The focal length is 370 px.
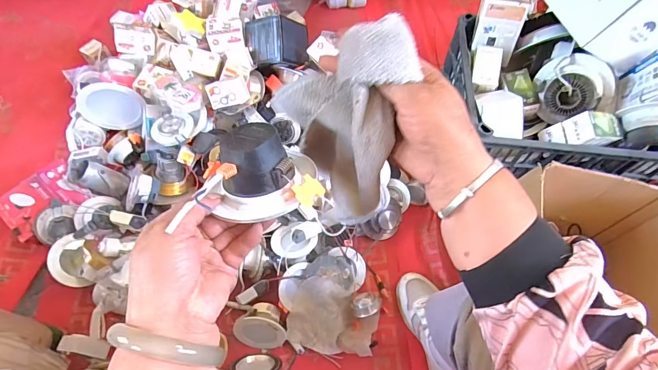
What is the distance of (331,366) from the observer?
72.8 cm

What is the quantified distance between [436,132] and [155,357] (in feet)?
0.79

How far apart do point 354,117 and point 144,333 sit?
0.683 ft

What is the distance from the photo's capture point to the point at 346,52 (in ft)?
0.89

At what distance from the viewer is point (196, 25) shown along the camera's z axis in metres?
0.97

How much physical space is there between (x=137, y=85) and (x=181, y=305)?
2.601ft

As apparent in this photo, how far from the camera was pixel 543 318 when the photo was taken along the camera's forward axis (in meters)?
0.25

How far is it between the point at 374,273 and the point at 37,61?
3.674 feet

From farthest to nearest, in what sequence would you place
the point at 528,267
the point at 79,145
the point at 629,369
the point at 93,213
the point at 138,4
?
1. the point at 138,4
2. the point at 79,145
3. the point at 93,213
4. the point at 528,267
5. the point at 629,369

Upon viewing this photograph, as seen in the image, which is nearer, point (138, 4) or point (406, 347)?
point (406, 347)

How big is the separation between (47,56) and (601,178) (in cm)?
143.2

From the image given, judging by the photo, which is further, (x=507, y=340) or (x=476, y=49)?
(x=476, y=49)

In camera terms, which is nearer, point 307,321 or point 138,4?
point 307,321

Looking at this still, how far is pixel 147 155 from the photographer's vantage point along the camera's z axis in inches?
33.73

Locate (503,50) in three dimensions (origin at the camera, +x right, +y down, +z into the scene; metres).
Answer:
(0.362, -0.278, 0.759)

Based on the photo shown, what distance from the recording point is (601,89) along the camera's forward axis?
671 millimetres

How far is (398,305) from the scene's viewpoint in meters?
0.78

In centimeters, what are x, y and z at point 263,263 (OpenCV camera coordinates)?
(-13.2, 16.1, 77.0)

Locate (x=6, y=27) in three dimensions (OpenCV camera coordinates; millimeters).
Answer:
(-944, -462, 1158)

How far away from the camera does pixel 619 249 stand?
767 mm

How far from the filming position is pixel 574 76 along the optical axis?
65.4 centimetres

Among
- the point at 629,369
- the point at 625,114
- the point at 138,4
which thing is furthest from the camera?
the point at 138,4

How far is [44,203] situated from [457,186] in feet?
2.89
